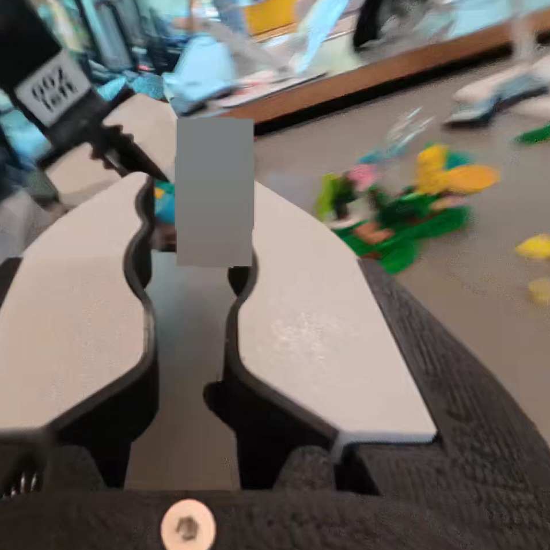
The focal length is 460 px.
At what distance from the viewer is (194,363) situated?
30.0cm

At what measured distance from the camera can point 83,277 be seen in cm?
8.5

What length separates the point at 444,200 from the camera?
357 millimetres

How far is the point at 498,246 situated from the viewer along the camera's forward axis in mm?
323

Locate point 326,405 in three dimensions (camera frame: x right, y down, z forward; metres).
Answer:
(0.006, 0.018, 0.072)

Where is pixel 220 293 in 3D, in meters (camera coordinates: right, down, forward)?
(-0.045, 0.011, 0.357)

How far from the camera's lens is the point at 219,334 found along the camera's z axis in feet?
1.038

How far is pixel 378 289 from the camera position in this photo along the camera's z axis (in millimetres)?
93

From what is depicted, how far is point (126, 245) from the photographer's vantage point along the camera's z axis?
0.094 meters

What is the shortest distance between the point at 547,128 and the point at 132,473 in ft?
1.376

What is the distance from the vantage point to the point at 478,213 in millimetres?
358

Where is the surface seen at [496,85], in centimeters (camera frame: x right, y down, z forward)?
(23.2, -20.9, 52.6)

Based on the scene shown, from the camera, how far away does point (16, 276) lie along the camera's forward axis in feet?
0.274
